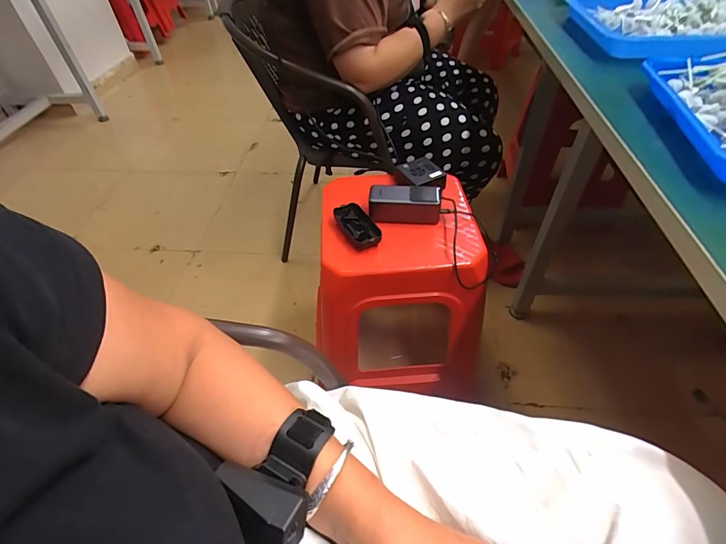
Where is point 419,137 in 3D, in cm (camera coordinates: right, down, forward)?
(14.1, -33.5, 96.4)

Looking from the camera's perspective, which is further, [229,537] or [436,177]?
[436,177]

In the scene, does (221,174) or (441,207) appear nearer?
(441,207)

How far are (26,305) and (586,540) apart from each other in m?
0.364

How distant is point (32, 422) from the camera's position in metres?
0.165

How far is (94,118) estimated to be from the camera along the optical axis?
220.9cm

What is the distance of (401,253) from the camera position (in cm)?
67.9

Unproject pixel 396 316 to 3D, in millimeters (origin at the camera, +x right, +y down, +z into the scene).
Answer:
(99, 131, 1146)

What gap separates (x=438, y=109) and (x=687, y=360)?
0.919 meters

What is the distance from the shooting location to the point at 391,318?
1.145 meters

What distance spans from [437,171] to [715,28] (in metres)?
0.441

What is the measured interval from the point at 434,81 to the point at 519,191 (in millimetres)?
448

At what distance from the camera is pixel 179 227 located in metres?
1.576

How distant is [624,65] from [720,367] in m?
0.865

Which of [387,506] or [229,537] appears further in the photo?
[387,506]

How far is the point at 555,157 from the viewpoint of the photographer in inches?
48.19

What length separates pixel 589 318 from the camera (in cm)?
116.0

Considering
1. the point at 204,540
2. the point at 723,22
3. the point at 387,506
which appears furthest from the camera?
the point at 723,22

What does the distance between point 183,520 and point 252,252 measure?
4.208ft

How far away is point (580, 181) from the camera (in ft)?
2.658

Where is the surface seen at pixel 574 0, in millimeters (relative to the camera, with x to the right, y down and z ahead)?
(365, -468, 669)

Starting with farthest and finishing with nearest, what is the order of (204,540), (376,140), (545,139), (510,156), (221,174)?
1. (221,174)
2. (510,156)
3. (545,139)
4. (376,140)
5. (204,540)

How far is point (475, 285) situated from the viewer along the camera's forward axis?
2.200 ft
